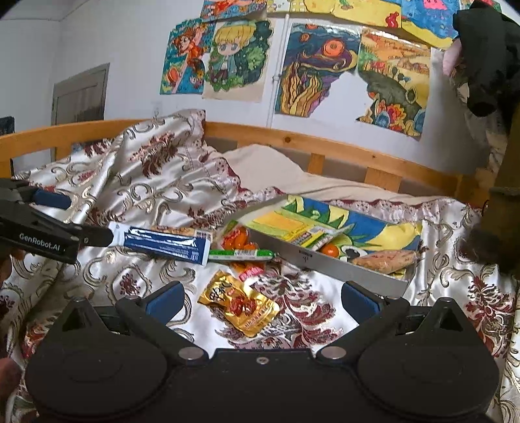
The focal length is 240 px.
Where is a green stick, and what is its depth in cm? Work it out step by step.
Location: (242, 254)
Opposite edges: (208, 255), (276, 255)
Apparent size = 276 − 208 = 68 px
Physical size ≈ 10.5 cm
Distance from the camera = focal length × physical size / apparent size = 240 × 10.5 / 68 = 37.1 cm
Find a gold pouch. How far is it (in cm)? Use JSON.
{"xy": [239, 303], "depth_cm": 29.2}
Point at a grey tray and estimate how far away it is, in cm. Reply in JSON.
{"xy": [344, 268], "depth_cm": 33.7}
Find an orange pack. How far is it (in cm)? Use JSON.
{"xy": [240, 238], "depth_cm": 38.9}
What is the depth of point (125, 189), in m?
0.483
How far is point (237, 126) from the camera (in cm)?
79.4
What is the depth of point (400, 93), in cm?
62.6
